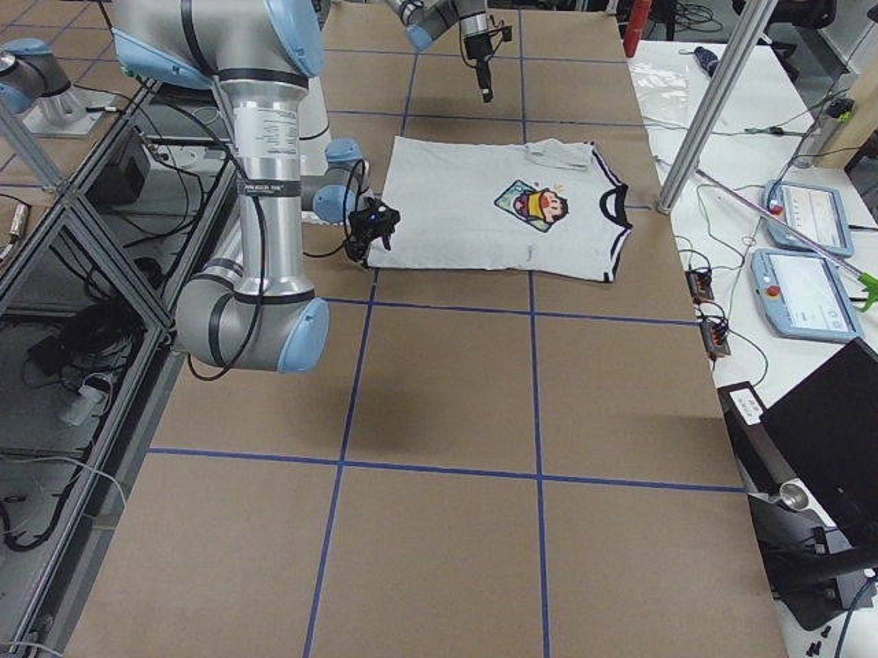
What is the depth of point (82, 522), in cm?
174.8
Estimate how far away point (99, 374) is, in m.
1.916
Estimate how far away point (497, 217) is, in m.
1.429
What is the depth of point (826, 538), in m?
0.983
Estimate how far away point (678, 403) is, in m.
1.101
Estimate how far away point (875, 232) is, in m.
1.555
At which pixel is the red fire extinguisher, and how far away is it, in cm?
(637, 19), 202.2 cm
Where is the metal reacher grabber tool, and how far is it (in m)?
(869, 283), 1.326 m
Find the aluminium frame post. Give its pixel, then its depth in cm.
(729, 82), 111.7 cm
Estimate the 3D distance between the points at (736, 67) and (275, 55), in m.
0.978
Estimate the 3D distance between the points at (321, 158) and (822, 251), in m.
1.420
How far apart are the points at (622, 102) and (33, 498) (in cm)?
242.2
